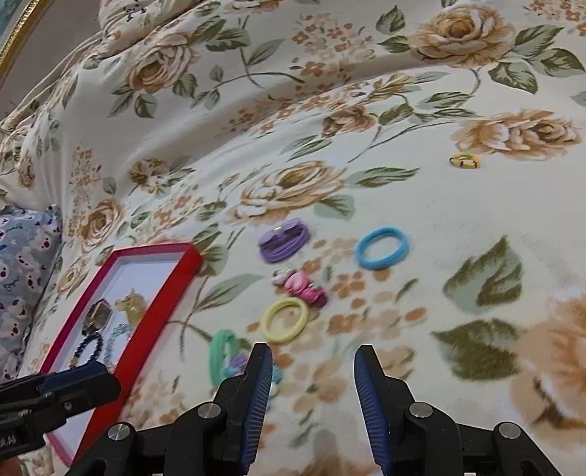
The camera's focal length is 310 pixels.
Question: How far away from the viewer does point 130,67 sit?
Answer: 52.7 cm

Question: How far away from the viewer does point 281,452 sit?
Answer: 14.3 cm

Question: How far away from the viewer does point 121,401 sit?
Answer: 23.2 cm

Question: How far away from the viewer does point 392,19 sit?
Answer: 42.1 cm

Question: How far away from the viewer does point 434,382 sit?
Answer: 13.6 cm

